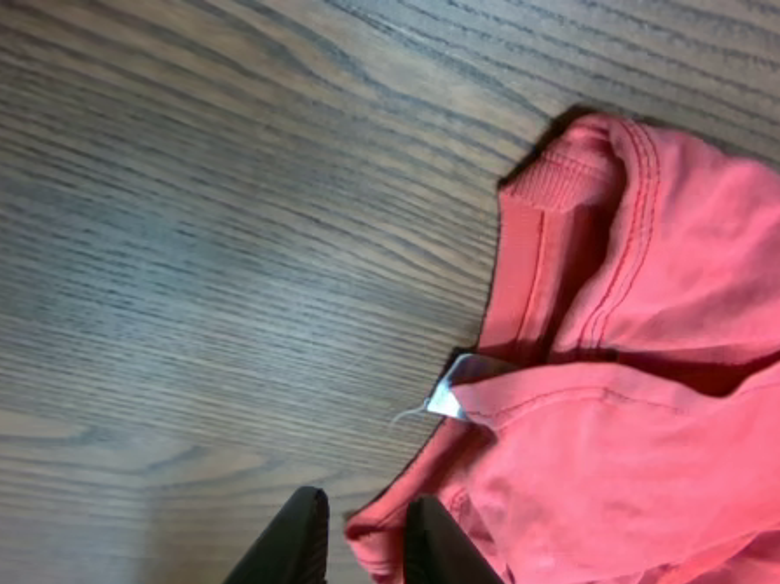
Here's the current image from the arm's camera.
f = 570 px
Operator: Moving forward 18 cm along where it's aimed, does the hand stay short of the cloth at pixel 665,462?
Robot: No.
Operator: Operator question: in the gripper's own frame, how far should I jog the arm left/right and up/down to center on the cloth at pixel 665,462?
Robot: 12.8 cm to the right, 9.1 cm down.
